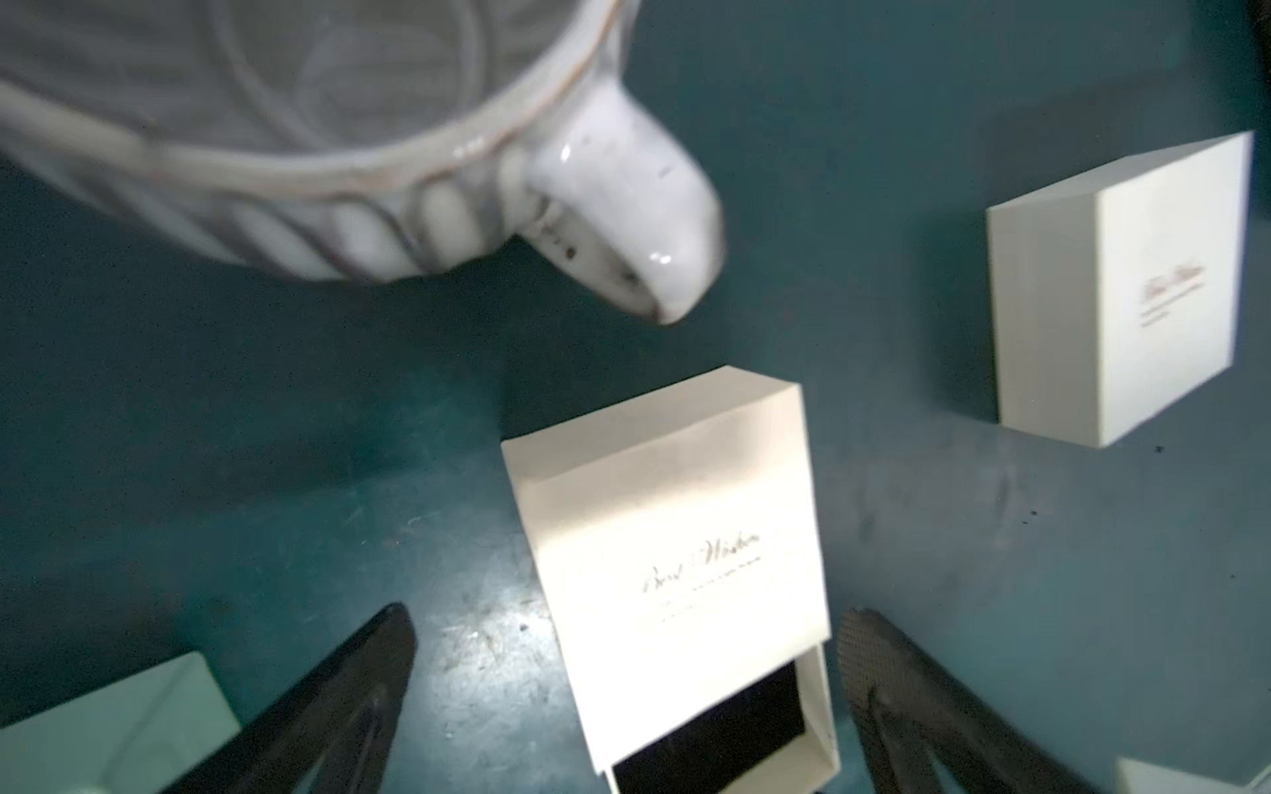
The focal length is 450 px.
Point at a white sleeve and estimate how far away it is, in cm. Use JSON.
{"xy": [673, 549], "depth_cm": 10.9}
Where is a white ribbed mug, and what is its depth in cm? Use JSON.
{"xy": [344, 171], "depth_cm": 4.6}
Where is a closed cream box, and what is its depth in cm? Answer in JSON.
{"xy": [1128, 289], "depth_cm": 15.5}
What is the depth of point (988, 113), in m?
0.168
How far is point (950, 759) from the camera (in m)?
0.067
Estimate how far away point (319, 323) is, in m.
0.109
